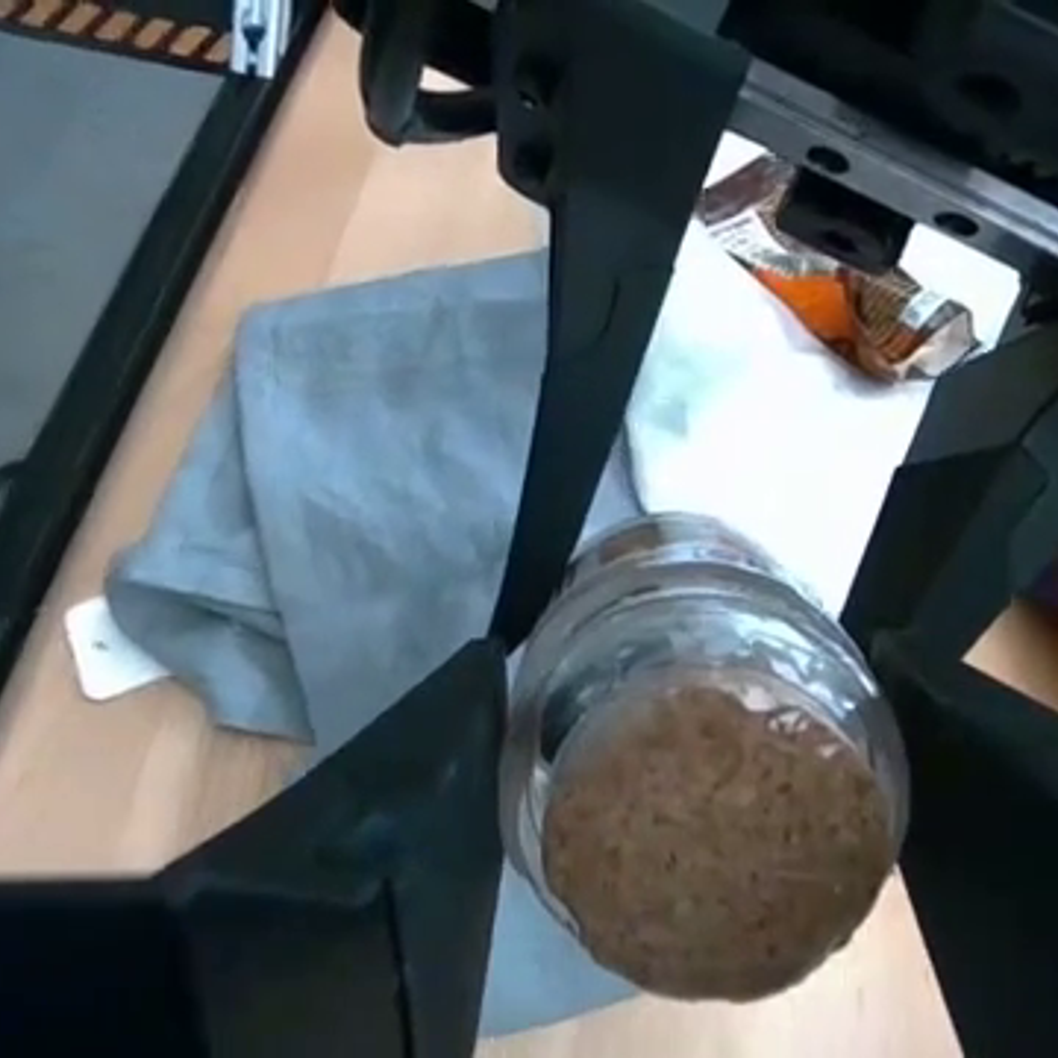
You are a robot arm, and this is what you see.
Before I do anything, I need to know how wide the jar is. (in centimeters)
4.3
